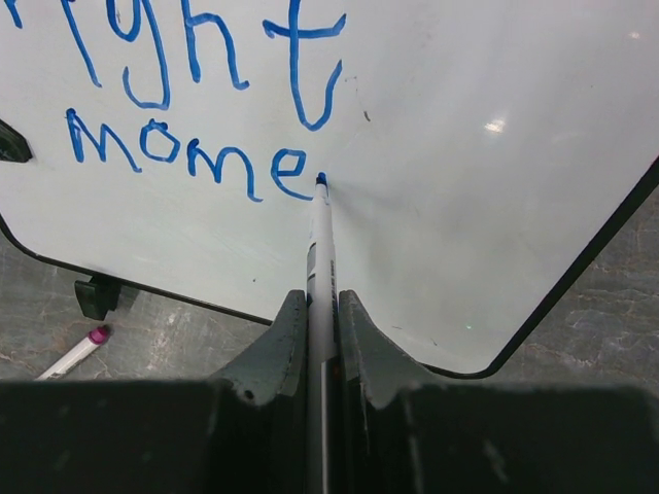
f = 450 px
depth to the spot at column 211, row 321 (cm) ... 29.2
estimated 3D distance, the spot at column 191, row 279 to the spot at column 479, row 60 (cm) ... 18.9
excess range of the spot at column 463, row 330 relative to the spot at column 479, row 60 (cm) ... 9.4
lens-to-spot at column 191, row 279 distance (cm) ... 25.4
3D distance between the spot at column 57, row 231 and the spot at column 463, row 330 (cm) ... 23.1
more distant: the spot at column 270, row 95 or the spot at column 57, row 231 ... spot at column 57, row 231
